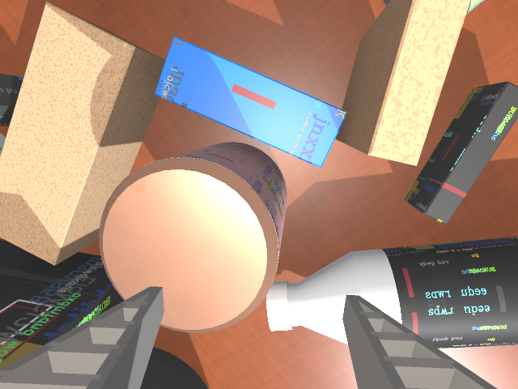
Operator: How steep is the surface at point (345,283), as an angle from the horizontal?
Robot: 55 deg
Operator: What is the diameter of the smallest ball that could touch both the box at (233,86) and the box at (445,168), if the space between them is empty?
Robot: 0.063 m
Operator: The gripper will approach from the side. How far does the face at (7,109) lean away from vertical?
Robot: 0 deg
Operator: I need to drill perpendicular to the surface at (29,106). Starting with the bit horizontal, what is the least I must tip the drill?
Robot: 90 deg
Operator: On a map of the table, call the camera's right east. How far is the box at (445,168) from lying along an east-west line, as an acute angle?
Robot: 64 deg
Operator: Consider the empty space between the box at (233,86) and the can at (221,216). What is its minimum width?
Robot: 0.009 m
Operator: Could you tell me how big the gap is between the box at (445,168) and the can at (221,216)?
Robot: 0.077 m
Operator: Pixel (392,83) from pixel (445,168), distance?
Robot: 0.107 m
